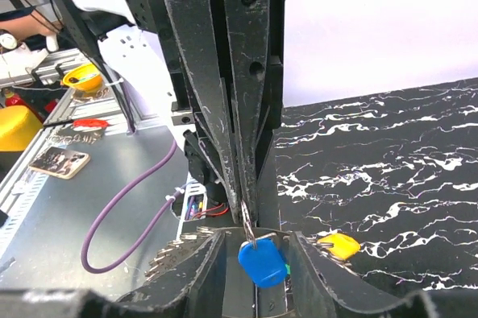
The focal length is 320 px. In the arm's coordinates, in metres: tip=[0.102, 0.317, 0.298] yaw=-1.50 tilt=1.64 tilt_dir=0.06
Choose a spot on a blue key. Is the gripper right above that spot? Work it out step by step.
Blue key: pixel (262, 262)
Spot straight below the gripper: (266, 266)
Error right in the picture ≈ -0.002 m
Error up in the picture ≈ 0.003 m
Picture right, in the arm's axes = (cos(yaw), sin(yaw)) = (cos(-1.50), sin(-1.50)) = (0.071, -0.997)
Picture up, in the arm's axes = (-sin(yaw), cos(yaw)) = (0.997, 0.071)
Move = error right * picture right + error up * picture up = -0.002 * (0.071, -0.997) + 0.003 * (0.997, 0.071) = (0.003, 0.002) m
Goal = tip + move = (0.102, 0.317) + (0.003, 0.002) = (0.105, 0.319) m
Distance to move = sqrt(0.003^2 + 0.002^2) = 0.004 m
Lined up (within 0.02 m)? 0.004 < 0.02, so yes
